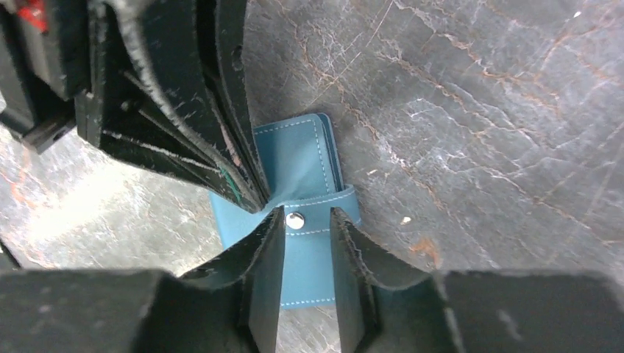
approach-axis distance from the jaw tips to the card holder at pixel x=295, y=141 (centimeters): 3.8
